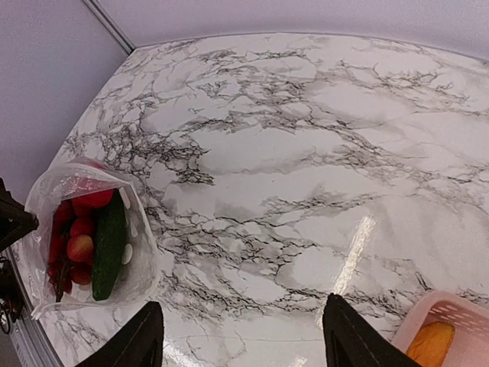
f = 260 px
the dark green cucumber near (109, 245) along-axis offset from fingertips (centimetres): 18.7
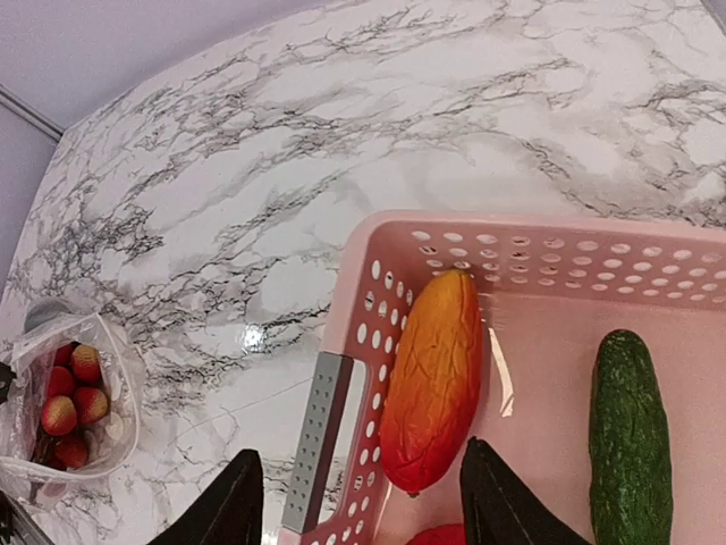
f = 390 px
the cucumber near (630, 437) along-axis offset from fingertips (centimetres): 2.5
